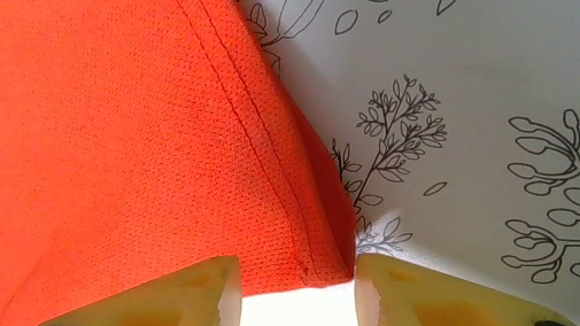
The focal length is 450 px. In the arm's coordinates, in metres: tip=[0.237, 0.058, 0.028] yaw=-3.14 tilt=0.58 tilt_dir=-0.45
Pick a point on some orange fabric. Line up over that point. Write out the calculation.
Orange fabric: at (114, 141)
Where the gripper would land: (321, 252)
Gap right in the image: about -0.068 m
Gap up in the image: about 0.017 m
Image right, in the arm's axes = (cos(yaw), sin(yaw)) = (cos(-3.14), sin(-3.14)) = (-1.000, -0.002)
Image up, in the arm's axes = (-sin(yaw), cos(yaw)) = (0.002, -1.000)
Move = gap right * image right + gap up * image up = -0.068 * (-1.000, -0.002) + 0.017 * (0.002, -1.000) = (0.068, -0.017) m
Target = tip + move = (0.237, 0.058) + (0.068, -0.017) = (0.305, 0.041) m
Distance to move = sqrt(0.068^2 + (-0.017)^2) = 0.070 m
Already lined up (within 0.02 m)? 0.070 >= 0.02, so no
